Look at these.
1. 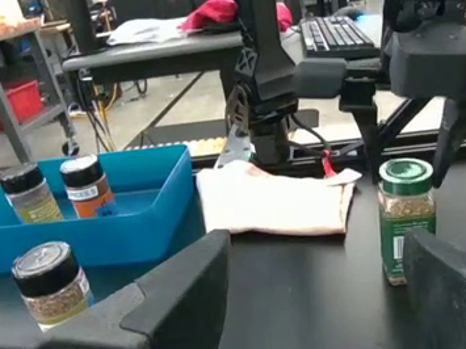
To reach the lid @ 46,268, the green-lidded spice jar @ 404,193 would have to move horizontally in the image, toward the left.
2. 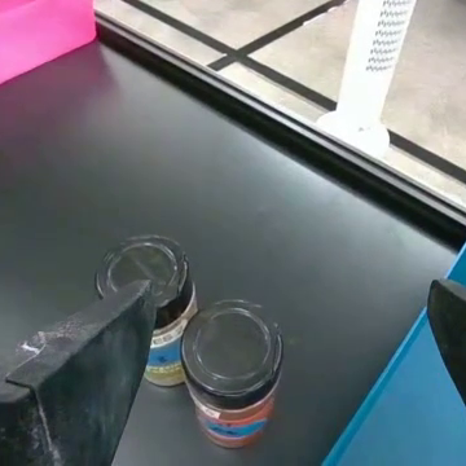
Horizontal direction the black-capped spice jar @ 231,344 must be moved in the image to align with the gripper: right.
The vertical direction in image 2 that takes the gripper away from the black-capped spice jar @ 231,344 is up.
